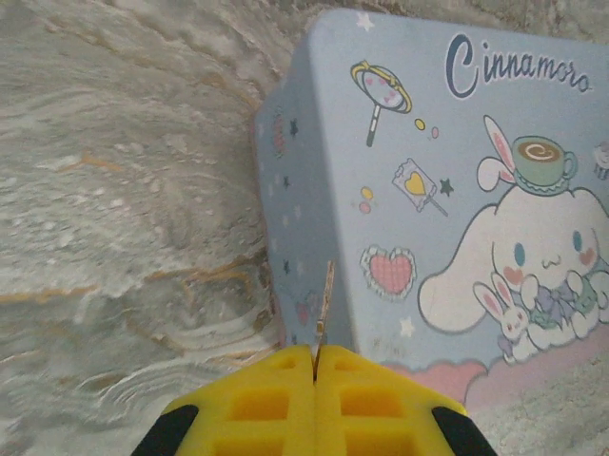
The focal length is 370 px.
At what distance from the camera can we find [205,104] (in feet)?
0.542

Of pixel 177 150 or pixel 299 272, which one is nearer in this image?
pixel 299 272

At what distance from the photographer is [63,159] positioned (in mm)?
141

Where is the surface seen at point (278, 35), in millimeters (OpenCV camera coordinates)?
(-15, -95, 183)

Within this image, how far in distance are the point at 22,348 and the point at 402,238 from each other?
137mm

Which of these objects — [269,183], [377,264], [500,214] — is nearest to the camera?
[377,264]

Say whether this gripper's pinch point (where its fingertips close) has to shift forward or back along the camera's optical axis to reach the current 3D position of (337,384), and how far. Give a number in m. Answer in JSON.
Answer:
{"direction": "back", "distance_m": 0.022}

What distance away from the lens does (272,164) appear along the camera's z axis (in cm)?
14.8

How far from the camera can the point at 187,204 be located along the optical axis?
0.159m

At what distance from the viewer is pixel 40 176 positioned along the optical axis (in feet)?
0.453

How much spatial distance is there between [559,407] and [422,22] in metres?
0.258

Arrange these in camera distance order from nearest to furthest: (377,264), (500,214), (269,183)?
(377,264)
(500,214)
(269,183)

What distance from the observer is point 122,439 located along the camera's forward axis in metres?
0.142

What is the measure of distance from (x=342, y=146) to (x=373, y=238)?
0.028 m

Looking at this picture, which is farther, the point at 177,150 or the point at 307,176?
the point at 177,150

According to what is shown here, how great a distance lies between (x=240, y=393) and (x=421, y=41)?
0.379ft

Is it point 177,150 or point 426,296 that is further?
point 177,150

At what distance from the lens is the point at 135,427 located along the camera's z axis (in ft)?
0.473

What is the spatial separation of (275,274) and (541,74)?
0.440ft

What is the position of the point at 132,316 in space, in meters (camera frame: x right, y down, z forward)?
(-0.070, 0.035, 0.147)

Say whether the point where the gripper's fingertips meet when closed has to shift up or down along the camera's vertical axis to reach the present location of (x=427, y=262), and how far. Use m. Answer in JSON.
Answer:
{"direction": "up", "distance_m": 0.025}

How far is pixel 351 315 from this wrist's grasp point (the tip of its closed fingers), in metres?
0.018

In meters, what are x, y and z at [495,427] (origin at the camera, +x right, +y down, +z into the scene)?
(0.111, 0.119, 0.220)

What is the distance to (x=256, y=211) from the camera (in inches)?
6.73

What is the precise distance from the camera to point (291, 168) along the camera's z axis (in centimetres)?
12.8

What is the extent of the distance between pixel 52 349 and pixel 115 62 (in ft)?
0.376

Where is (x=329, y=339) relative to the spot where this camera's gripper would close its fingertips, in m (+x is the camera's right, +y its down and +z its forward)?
(0.005, -0.002, 0.019)
